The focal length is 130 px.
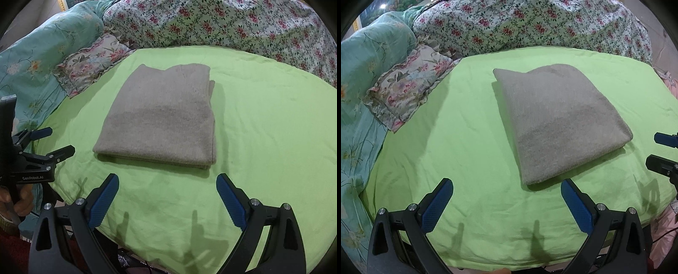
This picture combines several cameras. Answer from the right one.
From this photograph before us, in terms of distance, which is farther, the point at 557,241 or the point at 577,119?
the point at 577,119

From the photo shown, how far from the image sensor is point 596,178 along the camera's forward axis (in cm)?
18.1

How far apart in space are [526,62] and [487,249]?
1.763ft

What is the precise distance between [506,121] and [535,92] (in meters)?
0.090

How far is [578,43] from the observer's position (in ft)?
1.428

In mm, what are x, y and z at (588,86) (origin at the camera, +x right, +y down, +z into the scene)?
(189, -124, 240)

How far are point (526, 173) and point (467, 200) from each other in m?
0.109

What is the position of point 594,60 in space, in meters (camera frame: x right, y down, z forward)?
(0.390, -0.356, 0.398)

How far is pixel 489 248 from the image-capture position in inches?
5.91

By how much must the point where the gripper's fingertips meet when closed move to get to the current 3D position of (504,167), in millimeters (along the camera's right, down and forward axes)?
(-4, 13, 94)

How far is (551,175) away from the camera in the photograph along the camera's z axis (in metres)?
0.177

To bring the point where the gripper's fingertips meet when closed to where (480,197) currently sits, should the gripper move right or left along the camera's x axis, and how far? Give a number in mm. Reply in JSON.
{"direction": "left", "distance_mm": 44}

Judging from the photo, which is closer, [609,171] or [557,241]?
[557,241]

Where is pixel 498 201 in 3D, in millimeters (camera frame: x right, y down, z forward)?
(-14, 97, 192)

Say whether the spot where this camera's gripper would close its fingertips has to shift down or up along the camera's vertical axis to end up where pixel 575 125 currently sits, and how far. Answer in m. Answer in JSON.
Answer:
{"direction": "up", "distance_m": 0.061}

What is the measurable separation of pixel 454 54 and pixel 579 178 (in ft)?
2.261

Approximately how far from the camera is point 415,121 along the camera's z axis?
358 mm

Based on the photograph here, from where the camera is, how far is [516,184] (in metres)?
0.204

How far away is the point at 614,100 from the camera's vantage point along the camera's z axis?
0.905 feet

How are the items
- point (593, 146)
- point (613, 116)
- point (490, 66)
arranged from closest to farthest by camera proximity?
point (593, 146) → point (613, 116) → point (490, 66)

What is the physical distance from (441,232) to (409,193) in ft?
0.394

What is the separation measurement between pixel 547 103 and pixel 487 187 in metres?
0.177

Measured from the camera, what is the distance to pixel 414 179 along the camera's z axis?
230 millimetres

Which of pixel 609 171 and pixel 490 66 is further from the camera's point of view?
pixel 490 66

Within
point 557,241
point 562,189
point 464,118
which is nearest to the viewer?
point 562,189

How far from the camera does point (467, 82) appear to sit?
404 mm

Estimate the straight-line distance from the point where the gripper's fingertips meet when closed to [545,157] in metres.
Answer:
0.081
